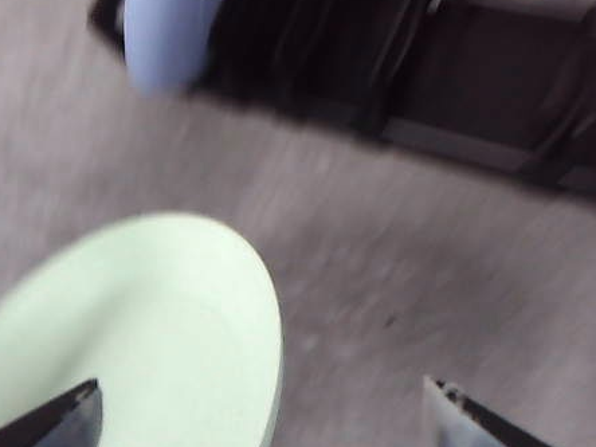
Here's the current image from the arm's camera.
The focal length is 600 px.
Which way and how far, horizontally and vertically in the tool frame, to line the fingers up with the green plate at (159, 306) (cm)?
left: 5.9, down: 5.4
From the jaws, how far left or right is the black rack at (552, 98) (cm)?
right: 17.2
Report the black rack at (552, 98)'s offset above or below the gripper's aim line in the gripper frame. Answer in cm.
up: 4.0
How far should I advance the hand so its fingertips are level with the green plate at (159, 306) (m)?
0.171
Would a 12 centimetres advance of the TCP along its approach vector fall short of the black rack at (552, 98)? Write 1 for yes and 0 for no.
1
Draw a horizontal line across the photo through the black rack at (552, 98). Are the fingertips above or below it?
below
